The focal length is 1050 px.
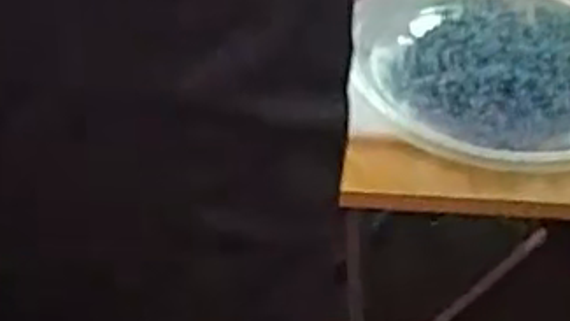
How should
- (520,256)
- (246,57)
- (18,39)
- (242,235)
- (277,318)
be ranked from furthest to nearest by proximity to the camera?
(520,256) → (277,318) → (242,235) → (246,57) → (18,39)

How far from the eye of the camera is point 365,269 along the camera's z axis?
1029mm

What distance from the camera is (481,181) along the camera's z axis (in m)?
0.70

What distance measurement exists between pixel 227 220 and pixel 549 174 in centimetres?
35.2

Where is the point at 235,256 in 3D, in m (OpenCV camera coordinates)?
(-0.020, 0.040, 0.437)

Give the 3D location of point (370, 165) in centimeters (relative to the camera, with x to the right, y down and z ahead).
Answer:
(5.8, 0.4, 70.6)

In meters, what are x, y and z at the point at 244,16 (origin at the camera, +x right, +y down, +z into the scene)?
(-0.014, -0.049, 0.356)

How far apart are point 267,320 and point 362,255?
54.2 centimetres

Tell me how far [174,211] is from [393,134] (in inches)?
13.50

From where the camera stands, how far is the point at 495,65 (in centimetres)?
74.0

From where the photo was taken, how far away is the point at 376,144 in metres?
0.71

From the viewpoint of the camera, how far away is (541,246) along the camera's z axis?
0.98m

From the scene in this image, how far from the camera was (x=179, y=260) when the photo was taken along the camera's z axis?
423 mm

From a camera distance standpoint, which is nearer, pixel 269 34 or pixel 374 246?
pixel 269 34

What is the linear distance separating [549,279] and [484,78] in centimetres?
32.9

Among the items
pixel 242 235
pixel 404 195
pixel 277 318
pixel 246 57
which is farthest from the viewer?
pixel 404 195

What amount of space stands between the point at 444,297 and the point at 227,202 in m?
0.66

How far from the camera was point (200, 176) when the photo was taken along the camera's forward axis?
389mm

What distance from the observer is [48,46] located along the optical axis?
0.29 m

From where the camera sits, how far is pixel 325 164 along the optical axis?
0.44 meters

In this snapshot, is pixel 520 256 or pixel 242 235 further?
pixel 520 256

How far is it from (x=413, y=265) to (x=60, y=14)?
30.24 inches
